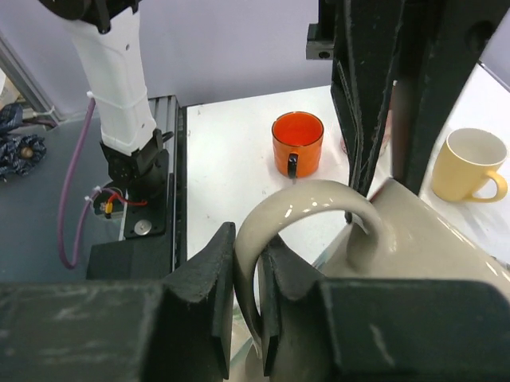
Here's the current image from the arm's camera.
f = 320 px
Prompt: Want the yellow mug at <476, 151> closer to the image centre? Push it from which side, left or right?
Response: Right

Prompt: If you read the photo like a line of Hebrew text, does the yellow mug at <476, 151> come before or after the middle?
Response: Before

